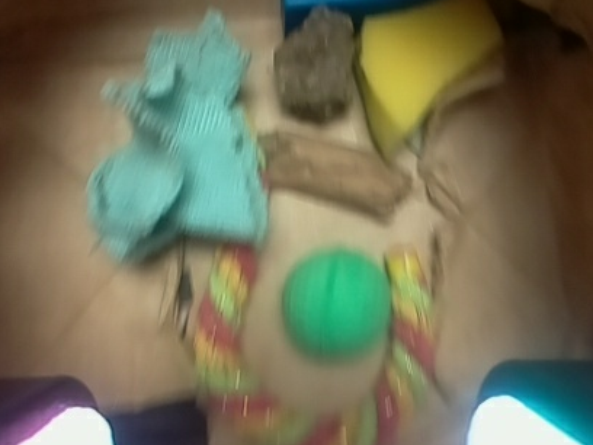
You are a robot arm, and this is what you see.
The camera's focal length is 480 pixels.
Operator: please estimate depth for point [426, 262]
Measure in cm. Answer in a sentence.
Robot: It's about 19.7 cm away.
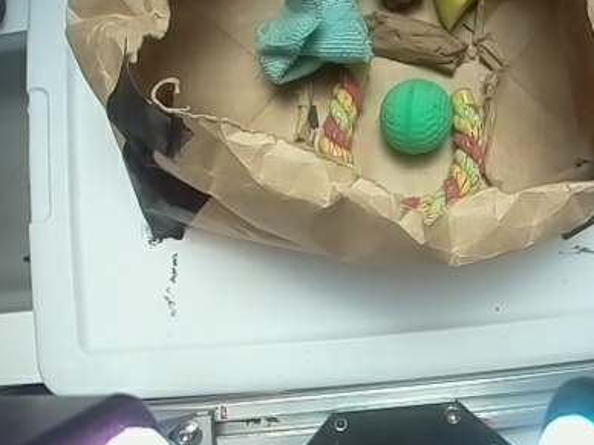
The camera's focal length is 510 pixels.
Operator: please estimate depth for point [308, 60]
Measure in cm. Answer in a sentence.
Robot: It's about 27.5 cm away.
